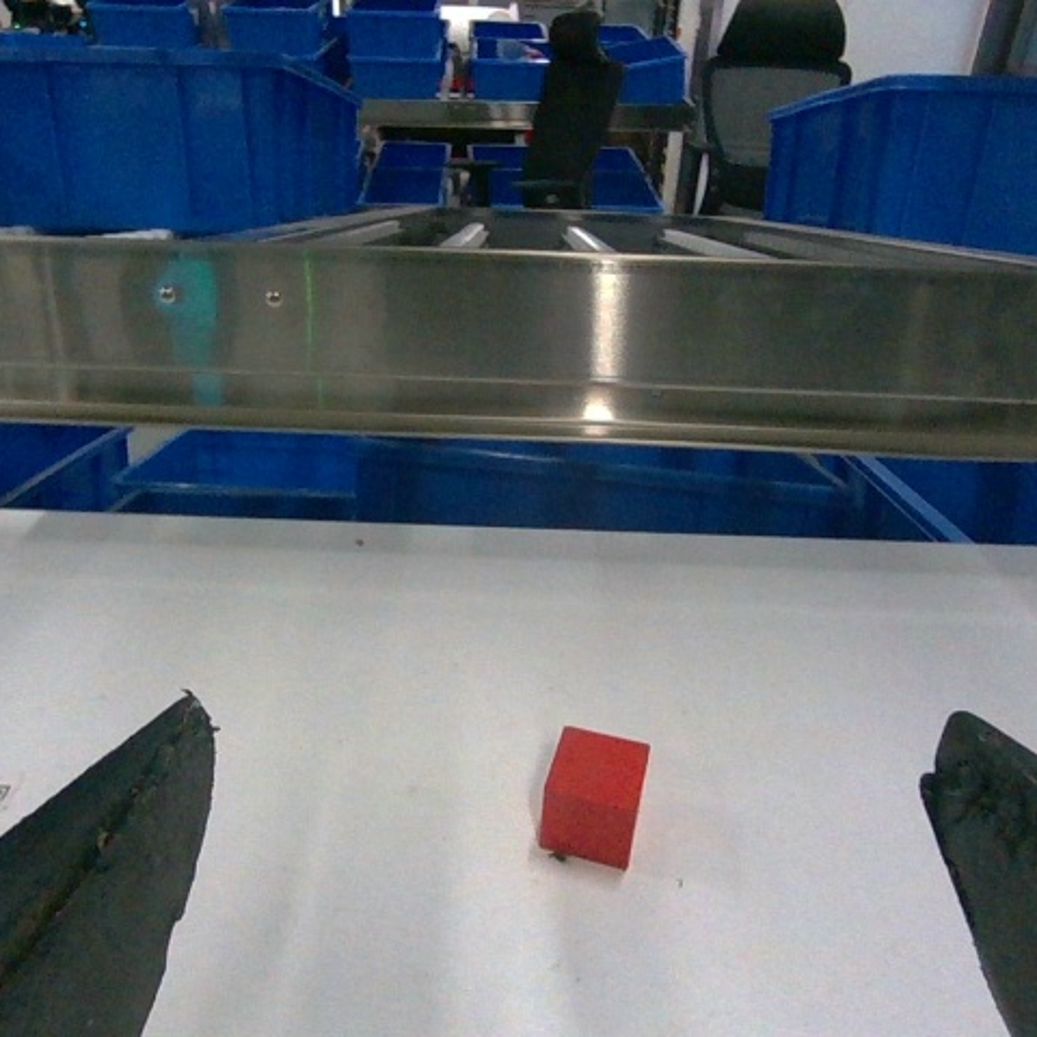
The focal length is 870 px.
the magnetic block seen at <599, 798>, width
Answer in mm. Leave out the unit. -> 34
How long would a straight line from the white tabletop seen at <435, 651> to the magnetic block seen at <599, 798> be, in mm? Leave out the unit. -> 149
How long is the magnetic block seen at <599, 798> from one end to the other, in mm? Leave out the unit. -> 48
